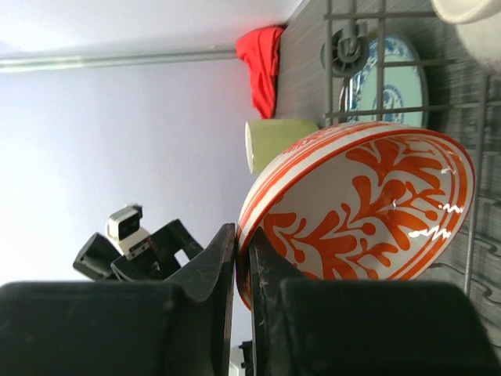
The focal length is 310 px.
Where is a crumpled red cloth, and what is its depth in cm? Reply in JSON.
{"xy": [262, 63], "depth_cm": 71.5}
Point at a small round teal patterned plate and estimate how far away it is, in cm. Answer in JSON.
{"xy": [403, 78], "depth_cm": 25.8}
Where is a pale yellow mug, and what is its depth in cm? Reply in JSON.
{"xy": [278, 141], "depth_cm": 45.5}
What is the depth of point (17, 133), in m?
0.83
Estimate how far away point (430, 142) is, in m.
0.13
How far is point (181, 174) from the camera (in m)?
0.93
